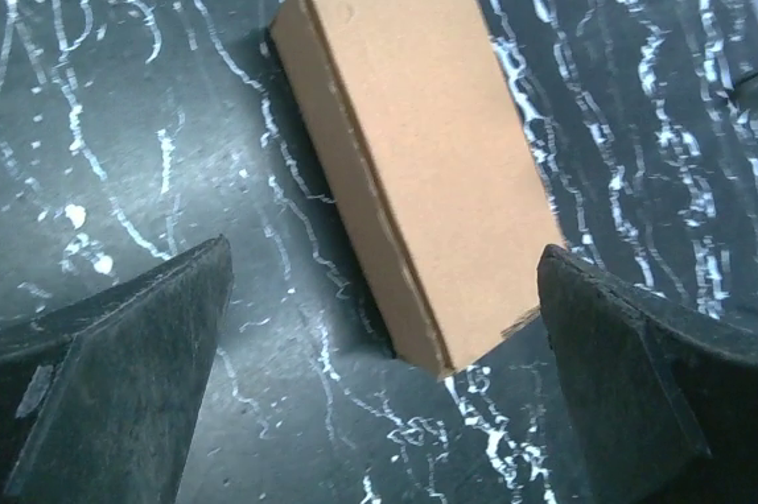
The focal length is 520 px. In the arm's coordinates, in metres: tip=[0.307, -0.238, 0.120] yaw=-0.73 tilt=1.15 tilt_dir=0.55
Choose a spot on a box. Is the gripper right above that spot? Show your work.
Box: pixel (392, 67)
Where the gripper would land: (261, 268)
Offset right in the picture ≈ 0.037 m
Offset up in the picture ≈ 0.086 m
Picture right, in the arm's axes = (cos(yaw), sin(yaw)) = (cos(-0.73), sin(-0.73)) = (0.745, -0.667)
Picture up, in the arm's axes = (-sin(yaw), cos(yaw)) = (0.667, 0.745)
Move = offset right · picture right + offset up · picture up = 0.037 · (0.745, -0.667) + 0.086 · (0.667, 0.745) = (0.085, 0.039) m
Target = tip + move = (0.307, -0.238) + (0.085, 0.039) = (0.392, -0.199) m
Distance to move = √(0.085² + 0.039²) = 0.094 m
Lined up (within 0.02 m)? 0.094 ≥ 0.02, so no
